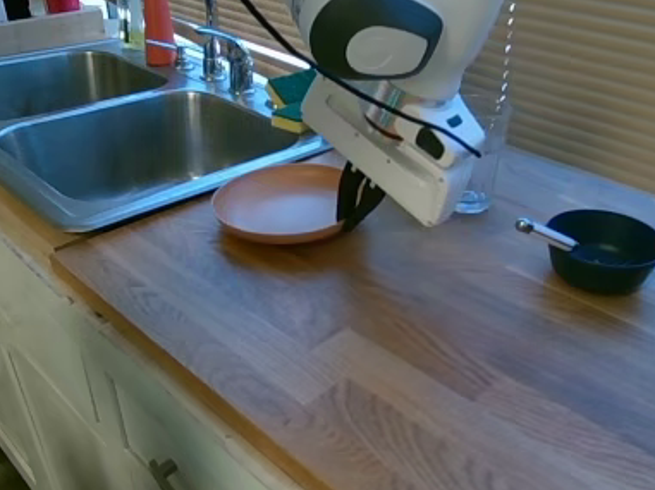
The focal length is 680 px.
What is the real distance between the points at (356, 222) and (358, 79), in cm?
23.1
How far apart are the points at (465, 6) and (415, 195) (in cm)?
19.3
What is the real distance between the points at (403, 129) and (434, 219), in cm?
9.8
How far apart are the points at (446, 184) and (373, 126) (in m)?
0.091
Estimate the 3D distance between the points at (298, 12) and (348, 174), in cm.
22.1
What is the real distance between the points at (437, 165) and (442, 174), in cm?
0.9
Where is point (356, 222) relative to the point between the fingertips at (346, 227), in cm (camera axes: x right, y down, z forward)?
1.2, -0.4, -2.8
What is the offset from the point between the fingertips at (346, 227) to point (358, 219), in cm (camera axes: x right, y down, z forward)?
1.4, -0.8, -3.5
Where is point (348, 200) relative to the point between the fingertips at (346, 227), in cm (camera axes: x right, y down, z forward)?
0.2, -2.9, -3.7
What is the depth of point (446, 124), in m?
0.621
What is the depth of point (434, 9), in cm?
53.1
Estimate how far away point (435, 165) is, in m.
0.632
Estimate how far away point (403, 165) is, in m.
0.668
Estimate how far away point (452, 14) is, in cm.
54.4
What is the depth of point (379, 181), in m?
0.697
